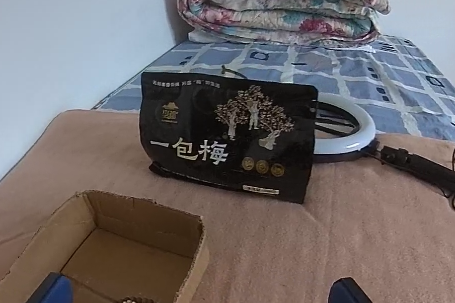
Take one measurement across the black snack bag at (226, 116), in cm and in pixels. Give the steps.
True span ≈ 14.4 cm
Opposite edges: (219, 187), (231, 78)
Span in the image = sqrt((231 - 219)^2 + (187 - 78)^2) = 110 px
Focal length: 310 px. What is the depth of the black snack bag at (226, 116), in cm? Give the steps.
Distance = focal length * true span / span in the image = 310 * 14.4 / 110 = 40.6 cm
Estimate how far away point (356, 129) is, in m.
0.483
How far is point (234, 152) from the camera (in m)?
0.394
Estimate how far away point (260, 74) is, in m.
0.767
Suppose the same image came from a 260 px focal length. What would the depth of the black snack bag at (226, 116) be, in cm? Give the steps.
Distance = focal length * true span / span in the image = 260 * 14.4 / 110 = 34.0 cm
